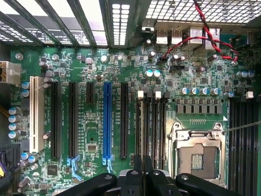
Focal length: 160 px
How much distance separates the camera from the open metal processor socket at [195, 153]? 20.6 cm.
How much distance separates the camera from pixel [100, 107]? 19.9 cm.
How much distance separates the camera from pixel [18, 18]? 19.2 cm.
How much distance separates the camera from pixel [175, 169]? 20.4 cm.
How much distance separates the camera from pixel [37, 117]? 17.9 cm.
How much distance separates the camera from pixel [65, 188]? 19.6 cm.
